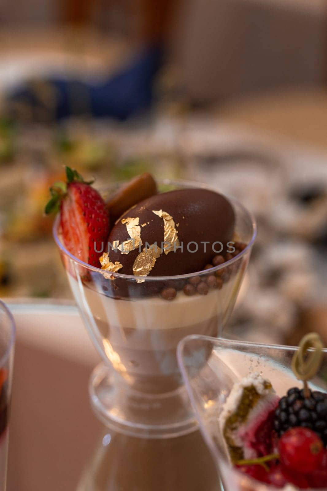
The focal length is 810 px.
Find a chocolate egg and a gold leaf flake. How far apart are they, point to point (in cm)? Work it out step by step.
Chocolate egg: pixel (172, 233), depth: about 26.6 cm
Gold leaf flake: pixel (168, 230), depth: about 26.6 cm
Difference across the image: about 0.1 cm
Depth difference = 26.6 - 26.6 = 0.0 cm
Straight-line distance = sqrt(difference across the image^2 + depth difference^2) = sqrt(0.1^2 + 0.0^2) = 0.1 cm
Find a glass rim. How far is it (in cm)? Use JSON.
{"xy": [172, 276], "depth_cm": 25.2}
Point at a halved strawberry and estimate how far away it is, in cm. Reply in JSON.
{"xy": [80, 217], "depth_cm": 26.6}
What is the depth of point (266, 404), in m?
0.24
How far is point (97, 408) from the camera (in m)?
0.29
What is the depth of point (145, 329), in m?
0.26
